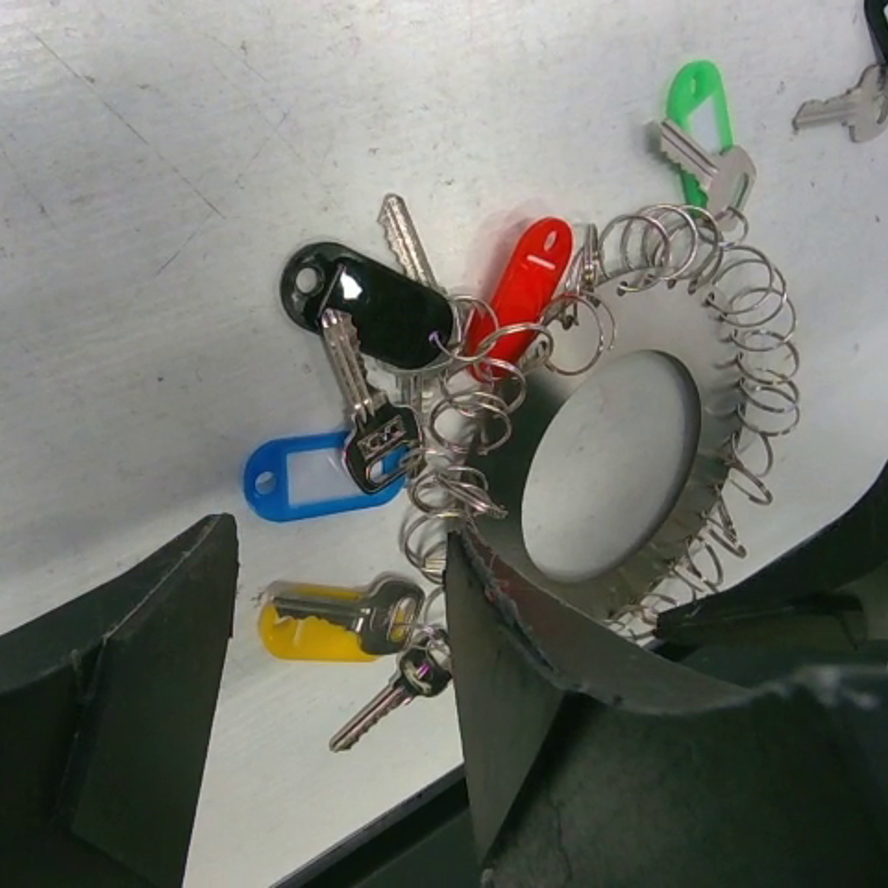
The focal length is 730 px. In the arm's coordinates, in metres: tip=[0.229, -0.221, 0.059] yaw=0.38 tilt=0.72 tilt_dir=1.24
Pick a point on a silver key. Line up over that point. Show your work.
Silver key: at (861, 110)
Where the gripper would land: (258, 465)
Offset right in the image ≈ 0.228 m
Offset up in the image ≈ 0.092 m
Image right, in the arm's axes = (cos(yaw), sin(yaw)) = (cos(0.38), sin(0.38)) = (0.929, 0.371)
Image up, in the arm's axes = (-sin(yaw), cos(yaw)) = (-0.371, 0.929)
Move = offset right · image right + offset up · image up = 0.228 · (0.929, 0.371) + 0.092 · (-0.371, 0.929) = (0.178, 0.170) m
Goal = tip + move = (0.229, -0.221) + (0.178, 0.170) = (0.407, -0.051) m
Length of the move = √(0.178² + 0.170²) = 0.246 m
Lined up already (within 0.02 m)? 0.246 ≥ 0.02, so no
